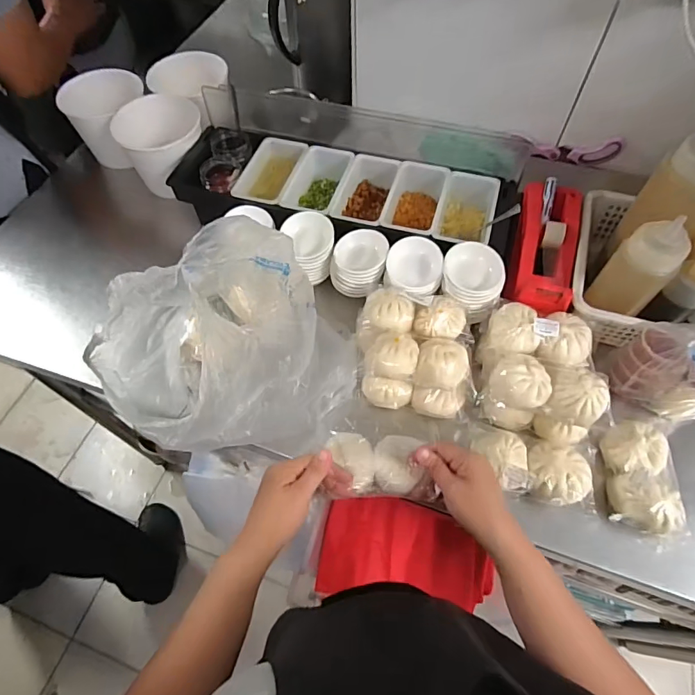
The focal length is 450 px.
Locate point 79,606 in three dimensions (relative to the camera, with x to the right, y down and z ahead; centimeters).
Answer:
(-70.9, 68.7, 118.5)

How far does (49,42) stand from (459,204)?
75.1 centimetres

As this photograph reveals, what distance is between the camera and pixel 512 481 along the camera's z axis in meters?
0.48

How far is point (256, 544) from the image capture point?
407mm

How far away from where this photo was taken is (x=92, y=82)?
74.2 cm

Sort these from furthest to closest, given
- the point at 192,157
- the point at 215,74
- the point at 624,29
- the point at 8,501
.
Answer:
the point at 8,501
the point at 215,74
the point at 192,157
the point at 624,29

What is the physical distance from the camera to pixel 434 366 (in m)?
0.50

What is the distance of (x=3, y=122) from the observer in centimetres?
71.9

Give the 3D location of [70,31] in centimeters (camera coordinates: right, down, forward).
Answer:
(-53.7, -61.1, 86.5)

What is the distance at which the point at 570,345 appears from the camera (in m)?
0.52

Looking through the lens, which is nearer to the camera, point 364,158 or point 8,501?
point 364,158

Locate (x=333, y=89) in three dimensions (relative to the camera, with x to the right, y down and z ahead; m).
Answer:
(-0.025, -0.474, 0.821)

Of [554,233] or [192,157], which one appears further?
[192,157]

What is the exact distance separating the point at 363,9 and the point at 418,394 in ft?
1.60

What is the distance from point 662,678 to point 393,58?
142.2cm

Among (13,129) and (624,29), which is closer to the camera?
(624,29)

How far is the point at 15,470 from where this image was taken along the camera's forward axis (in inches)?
34.31

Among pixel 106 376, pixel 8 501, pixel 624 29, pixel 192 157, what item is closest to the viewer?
pixel 106 376

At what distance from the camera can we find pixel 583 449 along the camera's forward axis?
1.662ft

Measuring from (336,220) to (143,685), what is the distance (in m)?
0.53

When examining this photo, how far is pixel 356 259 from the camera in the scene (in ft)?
1.97

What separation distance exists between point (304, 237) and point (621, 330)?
42.3cm

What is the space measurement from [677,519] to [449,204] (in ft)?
1.59
